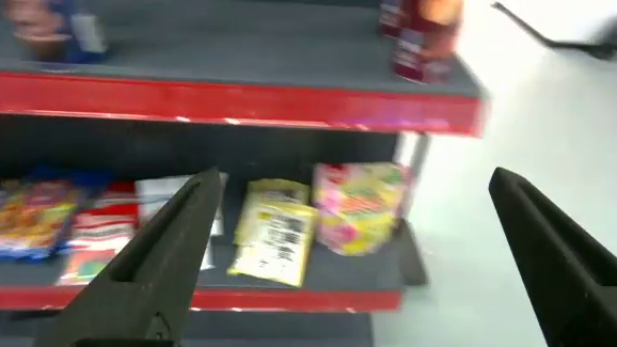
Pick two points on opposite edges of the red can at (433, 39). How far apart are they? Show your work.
Real size ≈ 5.7 cm
Opposite edges: (399, 34), (454, 43)
Size in the image = √((454 − 399)² + (43 − 34)²) = 56 px
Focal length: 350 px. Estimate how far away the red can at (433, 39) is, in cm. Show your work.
Depth = focal length × real size / size in the image = 350 × 5.7 / 56 = 35.6 cm
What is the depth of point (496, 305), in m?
1.267
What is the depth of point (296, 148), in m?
0.796
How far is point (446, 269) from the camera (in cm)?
135.2
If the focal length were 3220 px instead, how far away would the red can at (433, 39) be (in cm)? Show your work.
Depth = focal length × real size / size in the image = 3220 × 5.7 / 56 = 327.8 cm
